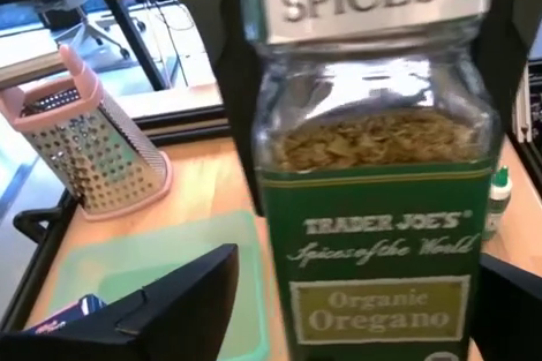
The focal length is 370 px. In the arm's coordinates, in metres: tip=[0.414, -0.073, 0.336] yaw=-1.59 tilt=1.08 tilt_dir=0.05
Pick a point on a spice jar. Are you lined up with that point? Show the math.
Spice jar: at (377, 134)
Going straight down, the gripper lands at: (344, 261)
Error right in the image ≈ 0.008 m
Error up in the image ≈ -0.011 m, after correcting for the viewing angle (in raw pixels, the point is above the landing spot)
Image right, in the arm's axes = (cos(yaw), sin(yaw)) = (cos(-1.59), sin(-1.59)) = (-0.019, -1.000)
Image up, in the arm's axes = (-sin(yaw), cos(yaw)) = (1.000, -0.019)
Move = error right · image right + error up · image up = 0.008 · (-0.019, -1.000) + (-0.011) · (1.000, -0.019) = (-0.011, -0.008) m
Target = tip + move = (0.414, -0.073) + (-0.011, -0.008) = (0.403, -0.081) m
Length of the move = √((-0.011)² + (-0.008)²) = 0.014 m
Lined up (within 0.02 m)? 0.014 < 0.02, so yes
